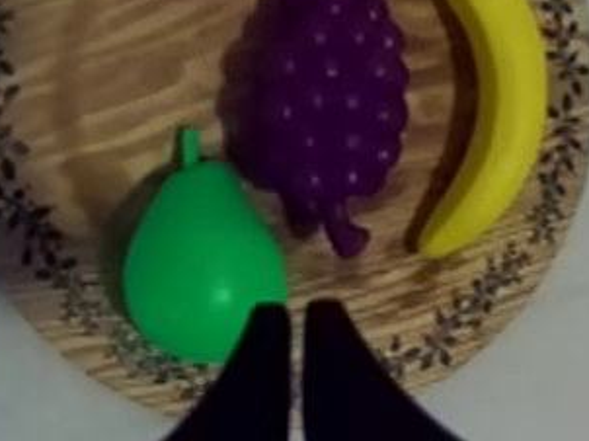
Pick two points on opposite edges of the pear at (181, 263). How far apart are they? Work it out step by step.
Real size ≈ 6.7 cm
Opposite edges: (128, 309), (253, 203)
Size in pixels = √((253 − 128)² + (309 − 203)²) = 164 px
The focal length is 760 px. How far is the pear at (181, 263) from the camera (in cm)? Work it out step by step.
Distance = focal length × real size ÷ size in pixels = 760 × 6.7 ÷ 164 = 31.0 cm
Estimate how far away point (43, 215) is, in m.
0.318
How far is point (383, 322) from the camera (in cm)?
37.7
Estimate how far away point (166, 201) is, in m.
0.307
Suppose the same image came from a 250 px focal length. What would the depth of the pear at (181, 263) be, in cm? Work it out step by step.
Distance = focal length × real size ÷ size in pixels = 250 × 6.7 ÷ 164 = 10.2 cm
